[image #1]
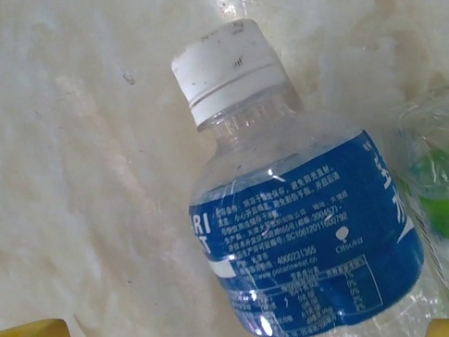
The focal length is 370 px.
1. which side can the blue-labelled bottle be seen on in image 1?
Right.
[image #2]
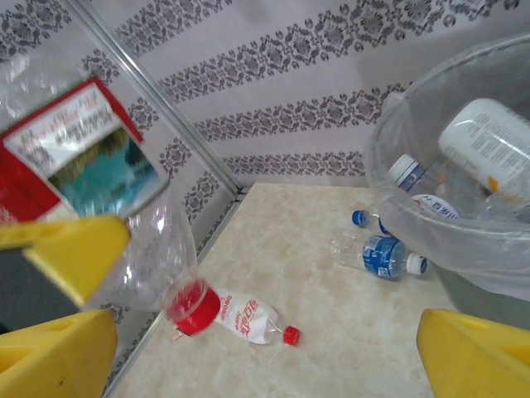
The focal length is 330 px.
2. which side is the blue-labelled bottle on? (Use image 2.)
Right.
